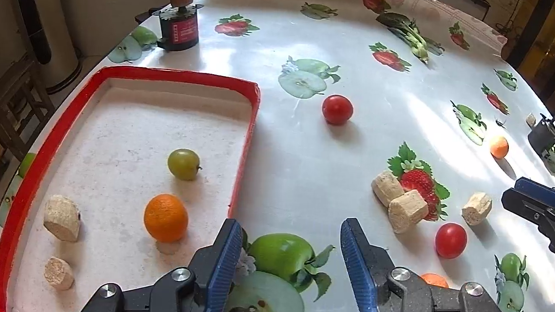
Verify: width of the green fruit located at [281, 254] > 2.8 cm? Answer yes or no.

yes

Please compute the straight-line distance between the small orange located at [167, 219] and the green fruit located at [281, 254].

It comes to 8.9 cm.

Pick the farther one: the green fruit located at [281, 254] or the small orange located at [167, 219].

The green fruit is more distant.

Distance of the red tomato located at [451, 235] from the lens?

Roughly 18.8 cm from the viewpoint.

